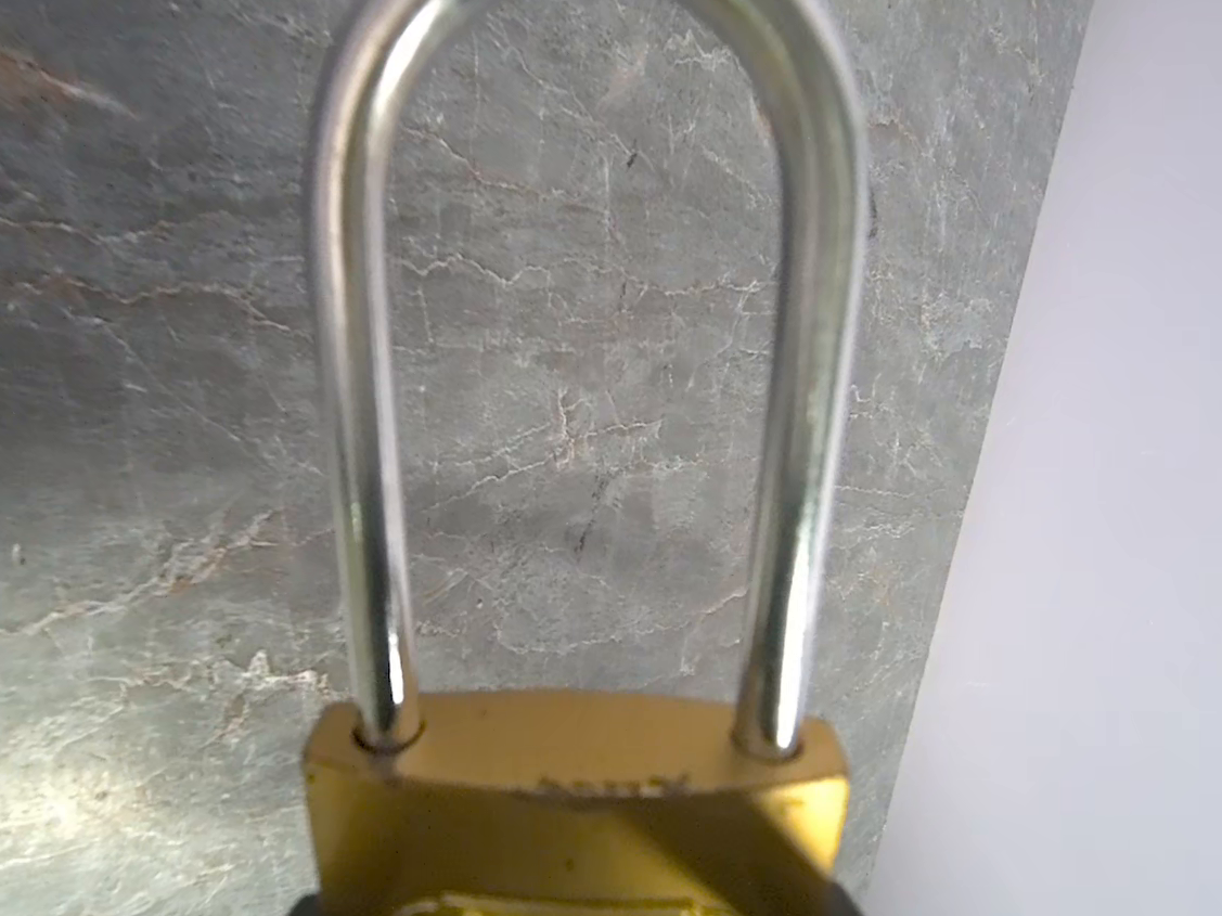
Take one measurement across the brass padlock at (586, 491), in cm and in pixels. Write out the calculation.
Actual size ≈ 4.8 cm
Opposite edges: (334, 490), (831, 492)
Size in pixels = √((831 - 334)² + (492 - 490)²) = 497 px
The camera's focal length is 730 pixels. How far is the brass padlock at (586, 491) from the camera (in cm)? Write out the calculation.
Distance from the camera = focal length · actual size / size in pixels = 730 · 4.8 / 497 = 7.1 cm
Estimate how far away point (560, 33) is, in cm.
20.4
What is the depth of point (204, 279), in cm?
15.4
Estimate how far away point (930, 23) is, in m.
0.341
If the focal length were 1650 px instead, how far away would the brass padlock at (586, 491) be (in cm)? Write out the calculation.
Distance from the camera = focal length · actual size / size in pixels = 1650 · 4.8 / 497 = 15.9 cm
